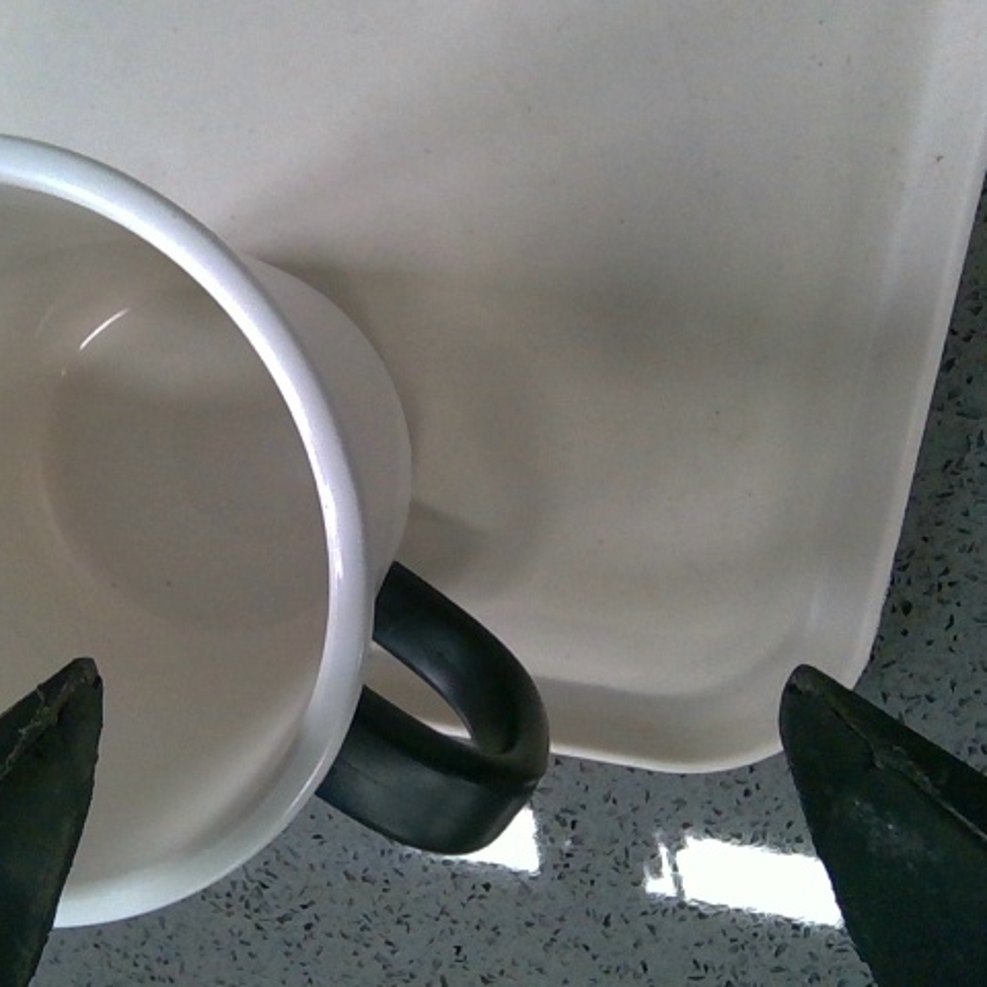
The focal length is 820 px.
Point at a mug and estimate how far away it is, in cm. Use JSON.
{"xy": [33, 430], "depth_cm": 17.6}
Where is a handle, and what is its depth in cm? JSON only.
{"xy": [441, 792], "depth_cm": 10.6}
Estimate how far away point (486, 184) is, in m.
0.162
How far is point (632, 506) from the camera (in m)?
0.167
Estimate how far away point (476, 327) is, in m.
0.166
